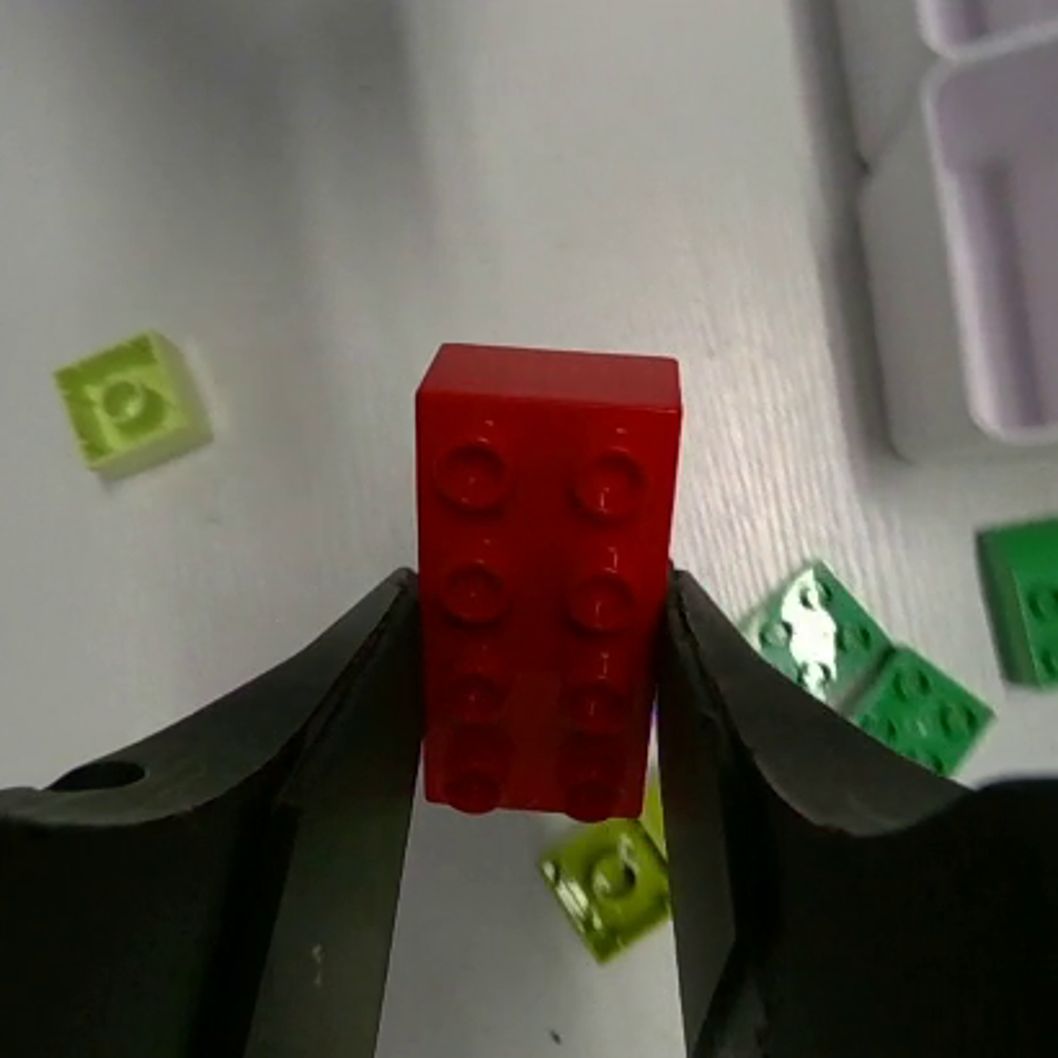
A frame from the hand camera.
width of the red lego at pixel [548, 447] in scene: 3.1 cm
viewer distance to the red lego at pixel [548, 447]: 11.9 cm
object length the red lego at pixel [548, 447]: 6.2 cm
